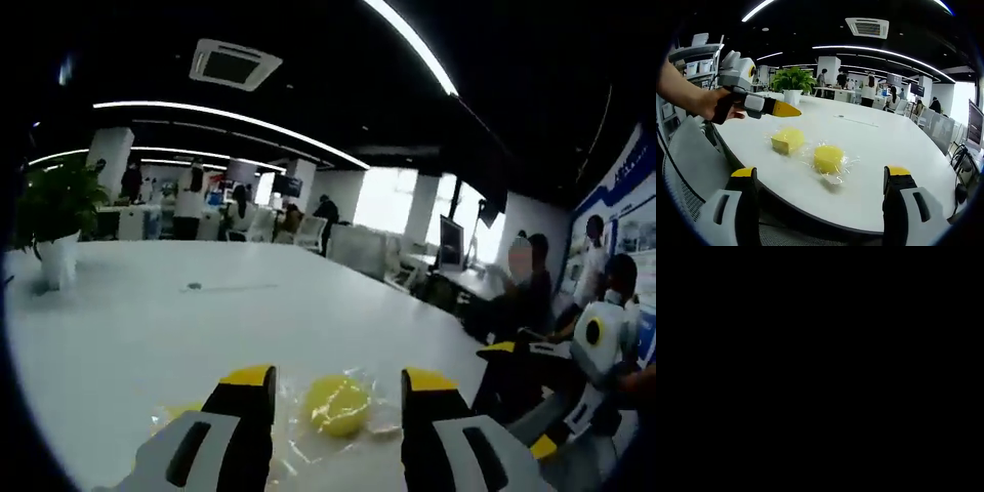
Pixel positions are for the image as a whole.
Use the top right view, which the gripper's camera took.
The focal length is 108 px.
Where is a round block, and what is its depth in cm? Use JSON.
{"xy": [828, 158], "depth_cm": 25.4}
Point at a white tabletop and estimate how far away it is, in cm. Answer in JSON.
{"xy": [897, 141], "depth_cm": 42.1}
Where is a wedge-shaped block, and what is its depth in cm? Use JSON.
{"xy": [786, 140], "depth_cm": 30.5}
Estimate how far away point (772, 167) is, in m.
0.244
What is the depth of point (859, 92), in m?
3.078
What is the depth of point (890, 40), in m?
2.066
